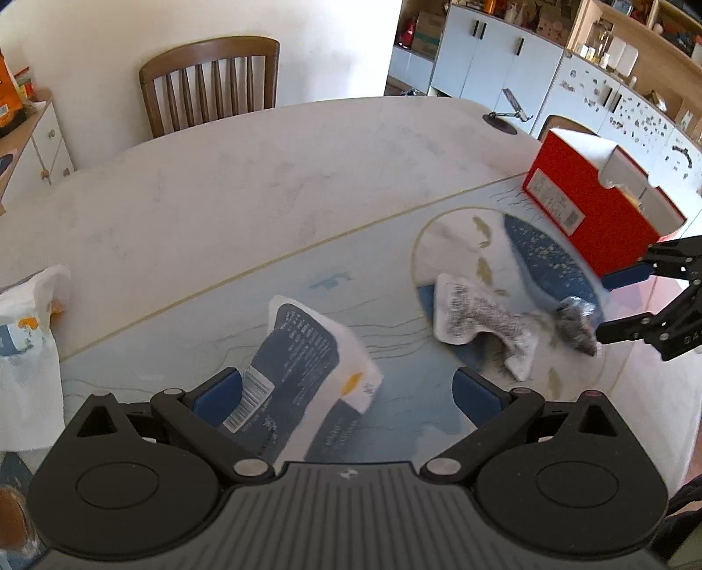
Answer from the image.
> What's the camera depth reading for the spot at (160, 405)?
8.0 cm
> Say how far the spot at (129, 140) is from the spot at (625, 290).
133.5 cm
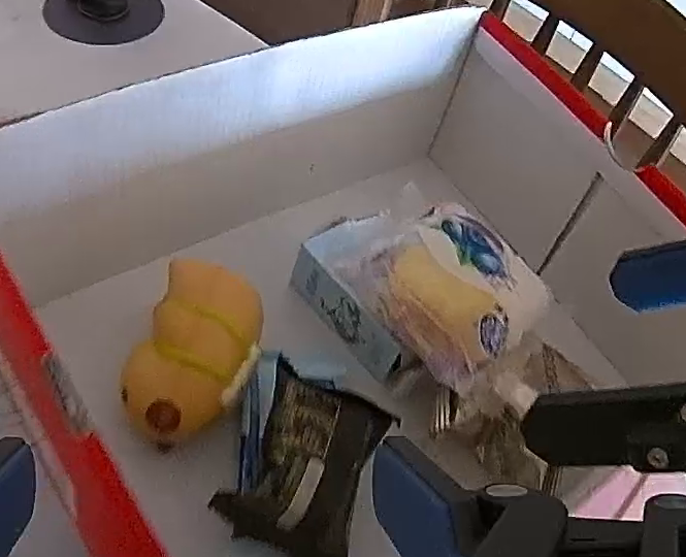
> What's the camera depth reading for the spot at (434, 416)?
34.6 cm
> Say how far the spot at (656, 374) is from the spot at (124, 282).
27.3 cm
